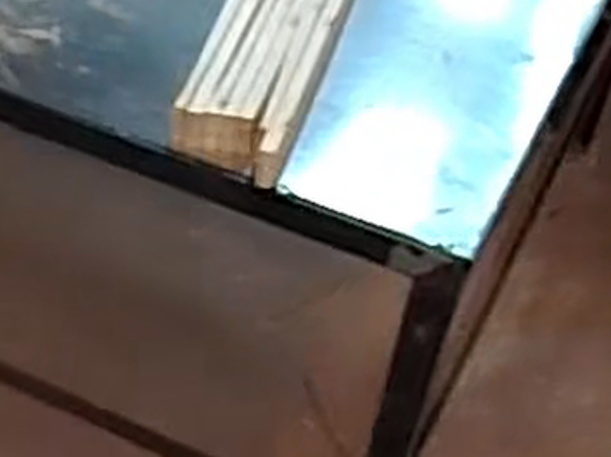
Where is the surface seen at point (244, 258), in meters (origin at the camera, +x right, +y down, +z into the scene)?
(-0.090, 0.045, 1.889)

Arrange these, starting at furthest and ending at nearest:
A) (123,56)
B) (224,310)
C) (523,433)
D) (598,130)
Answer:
1. (598,130)
2. (224,310)
3. (523,433)
4. (123,56)

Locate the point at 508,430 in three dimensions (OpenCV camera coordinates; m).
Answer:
(0.264, 0.265, 1.703)

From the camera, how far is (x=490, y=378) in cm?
192.9

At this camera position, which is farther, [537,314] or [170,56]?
[537,314]

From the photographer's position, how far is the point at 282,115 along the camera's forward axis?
110.7 centimetres

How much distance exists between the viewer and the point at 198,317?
74.44 inches

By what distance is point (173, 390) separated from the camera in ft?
6.185

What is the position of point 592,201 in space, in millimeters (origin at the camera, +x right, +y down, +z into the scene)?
(459, -43, 2102)

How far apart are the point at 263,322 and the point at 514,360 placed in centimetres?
38.1

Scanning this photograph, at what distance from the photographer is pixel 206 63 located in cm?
115.0

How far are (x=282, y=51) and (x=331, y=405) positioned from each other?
2.630 feet

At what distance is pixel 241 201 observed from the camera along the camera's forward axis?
1120mm

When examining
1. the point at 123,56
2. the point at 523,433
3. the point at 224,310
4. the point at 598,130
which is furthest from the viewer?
the point at 598,130

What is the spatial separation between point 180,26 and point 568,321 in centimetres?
99.2

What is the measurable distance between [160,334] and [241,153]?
834 mm

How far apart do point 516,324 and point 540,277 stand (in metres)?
0.149

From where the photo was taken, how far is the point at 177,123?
1122mm

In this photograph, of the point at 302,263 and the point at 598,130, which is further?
the point at 598,130

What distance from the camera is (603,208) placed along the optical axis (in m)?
2.097

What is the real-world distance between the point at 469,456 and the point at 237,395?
38.4cm

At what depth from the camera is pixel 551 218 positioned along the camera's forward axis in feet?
6.964
